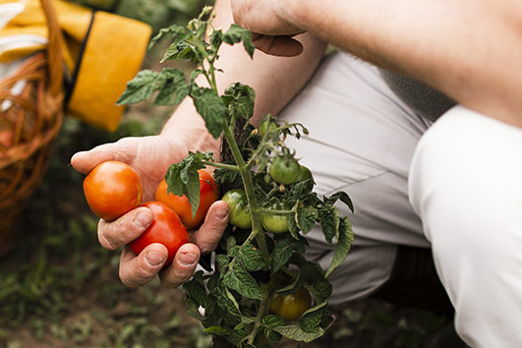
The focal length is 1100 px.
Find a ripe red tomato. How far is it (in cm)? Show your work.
Position in the image: (162, 231)
Edge pixels: (165, 266), (169, 207)
Apparent size = √((169 − 165)² + (266 − 207)²) = 59 px
Real size ≈ 5.8 cm
Depth = focal length × real size ÷ apparent size = 1100 × 5.8 ÷ 59 = 108.1 cm
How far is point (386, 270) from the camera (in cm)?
128.6
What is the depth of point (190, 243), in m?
1.071
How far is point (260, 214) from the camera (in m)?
1.026
